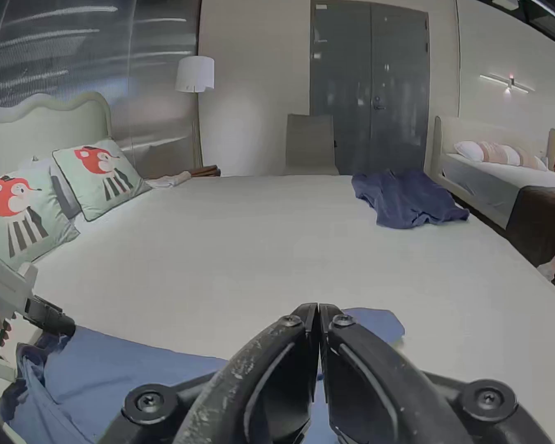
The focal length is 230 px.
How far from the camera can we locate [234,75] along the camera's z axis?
7.742 feet

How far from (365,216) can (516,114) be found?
11.400 ft

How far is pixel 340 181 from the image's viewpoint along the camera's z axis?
3.328 ft

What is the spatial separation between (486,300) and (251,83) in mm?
2797

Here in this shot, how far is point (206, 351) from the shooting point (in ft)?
0.96

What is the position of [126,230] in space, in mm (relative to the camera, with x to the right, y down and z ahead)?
(-507, 33, 686)

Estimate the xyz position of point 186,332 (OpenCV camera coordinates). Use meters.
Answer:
(-0.146, 0.168, 0.325)

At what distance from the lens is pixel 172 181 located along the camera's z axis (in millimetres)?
1148

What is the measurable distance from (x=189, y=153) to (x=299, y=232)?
2.34 metres

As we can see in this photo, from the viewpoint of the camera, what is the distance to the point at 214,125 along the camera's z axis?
2.60m

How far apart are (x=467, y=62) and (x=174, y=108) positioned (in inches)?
137.26

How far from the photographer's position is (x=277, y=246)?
0.54m

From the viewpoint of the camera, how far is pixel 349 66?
2.14 meters

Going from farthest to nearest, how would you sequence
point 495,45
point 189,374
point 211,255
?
point 495,45 → point 211,255 → point 189,374

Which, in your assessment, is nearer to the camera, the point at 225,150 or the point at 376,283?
the point at 376,283

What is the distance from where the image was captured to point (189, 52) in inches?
85.50

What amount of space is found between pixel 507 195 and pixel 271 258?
176.7 centimetres

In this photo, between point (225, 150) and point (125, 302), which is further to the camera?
point (225, 150)

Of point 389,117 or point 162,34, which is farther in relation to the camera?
point 389,117

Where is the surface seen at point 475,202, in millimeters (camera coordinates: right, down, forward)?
(1721, -153, 1535)

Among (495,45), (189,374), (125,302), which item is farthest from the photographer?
(495,45)

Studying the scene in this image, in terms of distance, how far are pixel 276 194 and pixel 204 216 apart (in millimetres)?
290

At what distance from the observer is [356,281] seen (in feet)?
1.32
